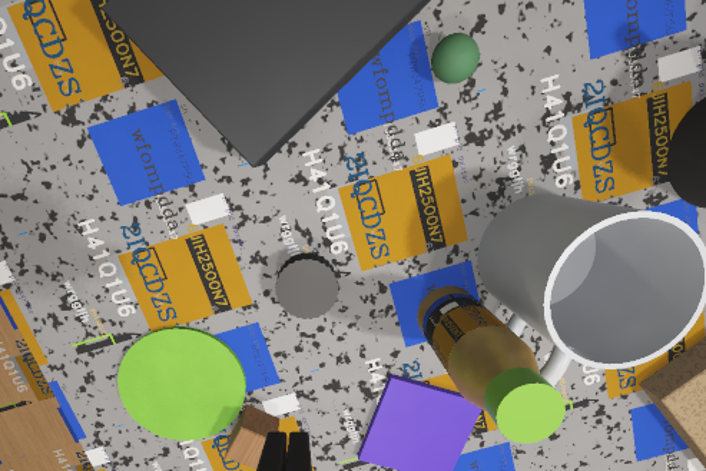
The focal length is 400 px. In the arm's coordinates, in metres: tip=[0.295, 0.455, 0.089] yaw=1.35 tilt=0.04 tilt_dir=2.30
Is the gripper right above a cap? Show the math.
Cap: at (307, 285)
Spot straight below the gripper: (299, 301)
Error right in the picture ≈ 0.005 m
Error up in the picture ≈ 0.011 m
Picture right, in the arm's axes = (cos(yaw), sin(yaw)) = (cos(1.35), sin(1.35)) = (0.219, 0.976)
Picture up, in the arm's axes = (-sin(yaw), cos(yaw)) = (-0.976, 0.219)
Move = error right * picture right + error up * picture up = 0.005 * (0.219, 0.976) + 0.011 * (-0.976, 0.219) = (-0.010, 0.007) m
Target = tip + move = (0.295, 0.455) + (-0.010, 0.007) = (0.285, 0.462) m
Length of the move = sqrt((-0.010)^2 + 0.007^2) = 0.012 m
Lined up (within 0.02 m)? 0.012 < 0.02, so yes
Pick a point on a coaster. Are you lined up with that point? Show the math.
Coaster: at (182, 382)
Spot straight below the gripper: (299, 301)
Error right in the picture ≈ -0.085 m
Error up in the picture ≈ -0.065 m
Picture right, in the arm's axes = (cos(yaw), sin(yaw)) = (cos(1.35), sin(1.35)) = (0.219, 0.976)
Picture up, in the arm's axes = (-sin(yaw), cos(yaw)) = (-0.976, 0.219)
Move = error right * picture right + error up * picture up = -0.085 * (0.219, 0.976) + (-0.065) * (-0.976, 0.219) = (0.045, -0.097) m
Target = tip + move = (0.295, 0.455) + (0.045, -0.097) = (0.340, 0.358) m
Length of the move = sqrt(0.045^2 + (-0.097)^2) = 0.107 m
Lined up (within 0.02 m)? 0.107 >= 0.02, so no
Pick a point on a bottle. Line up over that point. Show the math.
Bottle: at (490, 365)
Spot straight below the gripper: (299, 301)
Error right in the picture ≈ 0.091 m
Error up in the picture ≈ -0.005 m
Picture right, in the arm's axes = (cos(yaw), sin(yaw)) = (cos(1.35), sin(1.35)) = (0.219, 0.976)
Picture up, in the arm's axes = (-sin(yaw), cos(yaw)) = (-0.976, 0.219)
Move = error right * picture right + error up * picture up = 0.091 * (0.219, 0.976) + (-0.005) * (-0.976, 0.219) = (0.025, 0.088) m
Target = tip + move = (0.295, 0.455) + (0.025, 0.088) = (0.320, 0.543) m
Length of the move = sqrt(0.025^2 + 0.088^2) = 0.091 m
Lined up to begin with (within 0.02 m)? 0.091 >= 0.02, so no
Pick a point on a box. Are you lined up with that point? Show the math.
Box: at (261, 57)
Spot straight below the gripper: (299, 301)
Error right in the picture ≈ -0.015 m
Error up in the picture ≈ 0.136 m
Picture right, in the arm's axes = (cos(yaw), sin(yaw)) = (cos(1.35), sin(1.35)) = (0.219, 0.976)
Picture up, in the arm's axes = (-sin(yaw), cos(yaw)) = (-0.976, 0.219)
Move = error right * picture right + error up * picture up = -0.015 * (0.219, 0.976) + 0.136 * (-0.976, 0.219) = (-0.136, 0.015) m
Target = tip + move = (0.295, 0.455) + (-0.136, 0.015) = (0.159, 0.470) m
Length of the move = sqrt((-0.136)^2 + 0.015^2) = 0.137 m
Lined up (within 0.02 m)? 0.137 >= 0.02, so no
